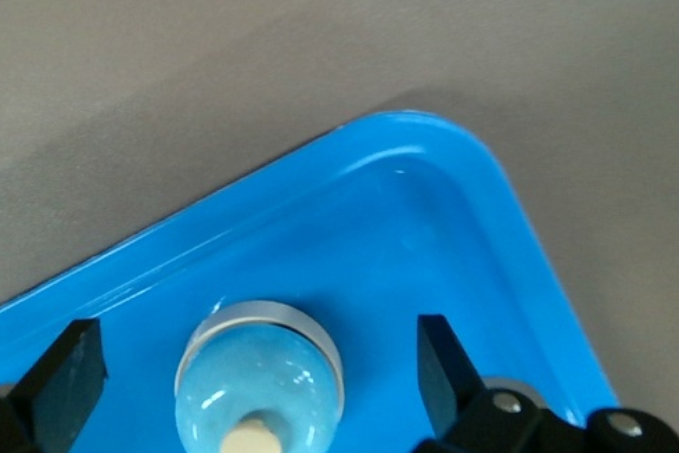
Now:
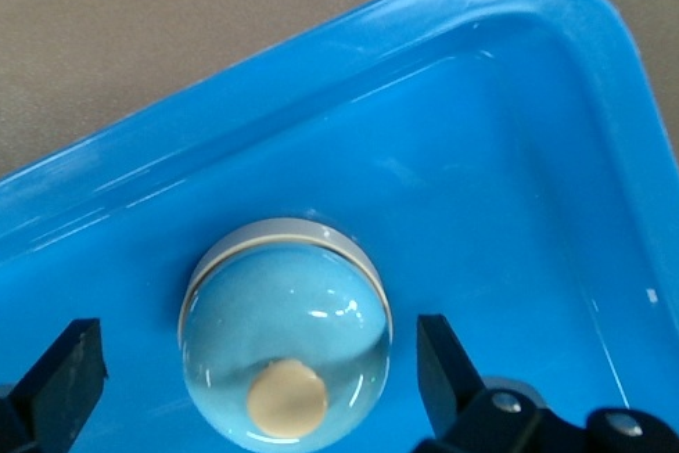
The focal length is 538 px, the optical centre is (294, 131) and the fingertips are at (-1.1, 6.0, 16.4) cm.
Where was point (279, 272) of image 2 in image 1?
[249, 348]
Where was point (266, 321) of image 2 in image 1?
[238, 388]
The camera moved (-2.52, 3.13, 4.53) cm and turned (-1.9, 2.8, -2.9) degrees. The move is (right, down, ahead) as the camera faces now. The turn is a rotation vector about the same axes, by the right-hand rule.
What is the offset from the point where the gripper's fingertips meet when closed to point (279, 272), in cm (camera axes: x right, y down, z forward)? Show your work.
Match in image 1: (249, 348)
Lens distortion: small
Without the rotation = (249, 348) rotated by (1.9, -2.8, 2.9) degrees = (213, 326)
Disparity in x = 213 - 279 = -66 px
Pixels from centre = 213 - 294 = -81 px
Depth = (focal length * move right - pixels from centre * move ahead) / disparity = (538 * (-2.52) - (-81) * 4.53) / (-66) = (-1355.76 - (-366.93)) / (-66) = -988.83 / (-66) = 15.0 cm
Right of the camera = (x - centre x) * depth / focal length = (279 - 294) * 15.0 / 538 = -0.4 cm
Down from the camera = (y - centre y) * depth / focal length = (272 - 131) * 15.0 / 538 = 3.9 cm
Offset = (right, down, depth) - fingertips = (-0.4, 3.9, 15.0) - (-1.1, 6.0, 16.4) = (0.7, -2.1, -1.4) cm
Between the fingers? no
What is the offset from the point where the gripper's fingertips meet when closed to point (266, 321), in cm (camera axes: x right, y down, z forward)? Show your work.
Match in image 1: (238, 388)
Lens distortion: small
Without the rotation = (238, 388) rotated by (1.9, -2.8, 2.9) degrees = (200, 364)
Disparity in x = 200 - 266 = -66 px
Pixels from centre = 200 - 294 = -94 px
Depth = (focal length * move right - pixels from centre * move ahead) / disparity = (538 * (-2.52) - (-94) * 4.53) / (-66) = (-1355.76 - (-425.82)) / (-66) = -929.94 / (-66) = 14.1 cm
Right of the camera = (x - centre x) * depth / focal length = (266 - 294) * 14.1 / 538 = -0.7 cm
Down from the camera = (y - centre y) * depth / focal length = (321 - 131) * 14.1 / 538 = 5.0 cm
Offset = (right, down, depth) - fingertips = (-0.7, 5.0, 14.1) - (-1.1, 6.0, 16.4) = (0.4, -1.0, -2.3) cm
Between the fingers? maybe
